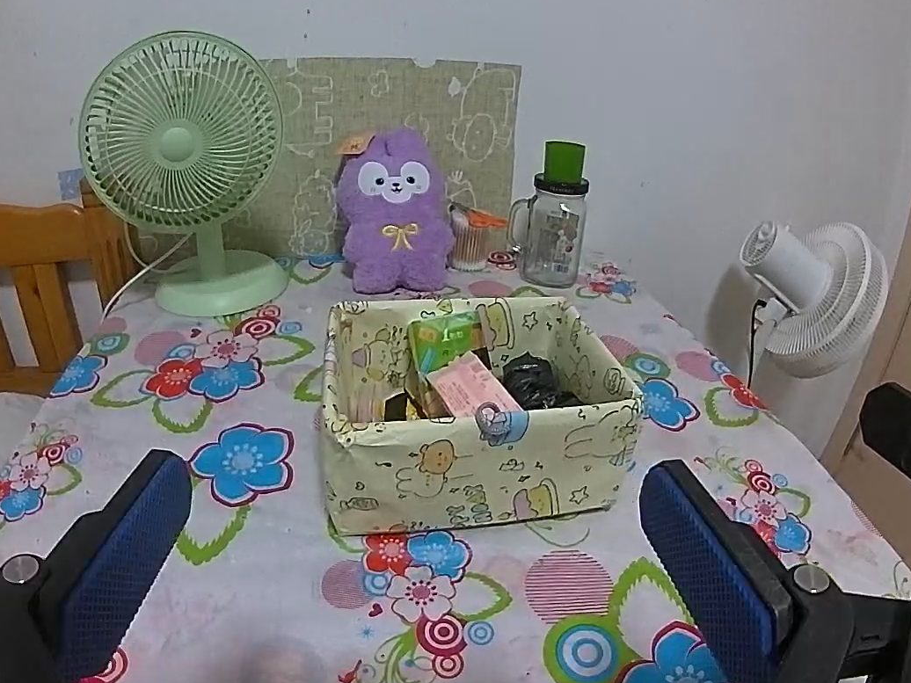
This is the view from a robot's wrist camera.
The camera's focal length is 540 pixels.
Q1. In the camera image, is it false that the green desk fan at column 179, row 120 isn't on the purple plush's left?
[1] yes [2] no
A1. [1]

Q2. An arrow drawn on the photo from the green desk fan at column 179, row 120 to the purple plush points which way horizontally, left or right?
[1] right [2] left
A2. [1]

Q3. Would the white floor fan at column 829, row 279 survive a crop that discards the left half of the image?
[1] no [2] yes
A3. [2]

Q4. Would the white floor fan at column 829, row 279 have to move leftward in the picture to reach its centre?
[1] no [2] yes
A4. [2]

